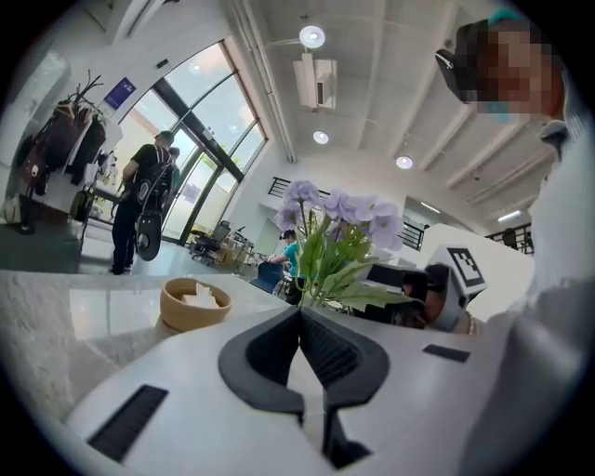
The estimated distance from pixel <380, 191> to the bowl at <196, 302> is 20.3 ft.
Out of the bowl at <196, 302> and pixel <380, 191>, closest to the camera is the bowl at <196, 302>.
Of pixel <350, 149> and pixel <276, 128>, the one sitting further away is pixel <350, 149>.
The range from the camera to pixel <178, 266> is 7.1 ft.
